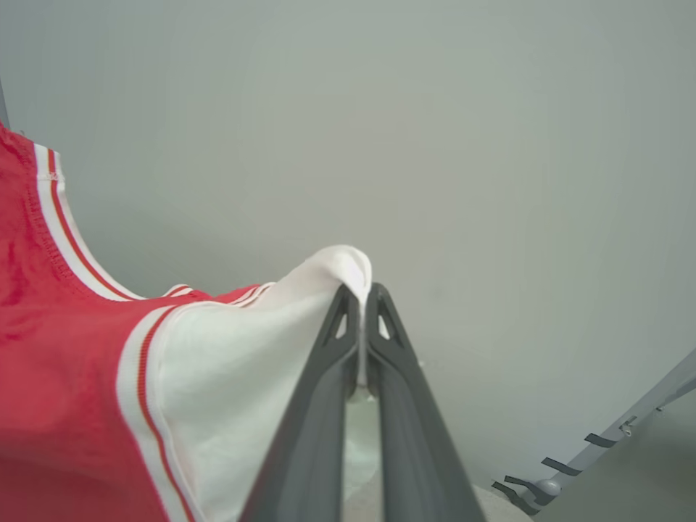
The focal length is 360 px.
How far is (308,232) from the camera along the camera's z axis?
1.822ft

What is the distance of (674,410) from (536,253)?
4.720 ft

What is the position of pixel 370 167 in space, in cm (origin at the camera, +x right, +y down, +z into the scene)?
(3.0, -12.4, 47.1)

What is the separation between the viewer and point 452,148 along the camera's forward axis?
424mm

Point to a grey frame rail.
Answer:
(686, 385)

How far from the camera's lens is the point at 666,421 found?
125.6cm

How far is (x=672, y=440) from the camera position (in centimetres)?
119.2

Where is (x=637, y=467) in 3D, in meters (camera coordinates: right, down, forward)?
(0.909, 0.651, 1.075)

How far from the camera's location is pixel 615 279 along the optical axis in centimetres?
43.9

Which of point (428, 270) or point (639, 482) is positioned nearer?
point (428, 270)

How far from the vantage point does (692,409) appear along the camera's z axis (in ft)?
4.41

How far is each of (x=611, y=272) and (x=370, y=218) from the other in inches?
12.37

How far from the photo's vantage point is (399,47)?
15.26 inches

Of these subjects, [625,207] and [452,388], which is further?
[452,388]

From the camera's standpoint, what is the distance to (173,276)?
712 millimetres

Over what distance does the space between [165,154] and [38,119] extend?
291 mm

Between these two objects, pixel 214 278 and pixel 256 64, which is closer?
pixel 256 64

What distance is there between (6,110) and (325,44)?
66.0 cm
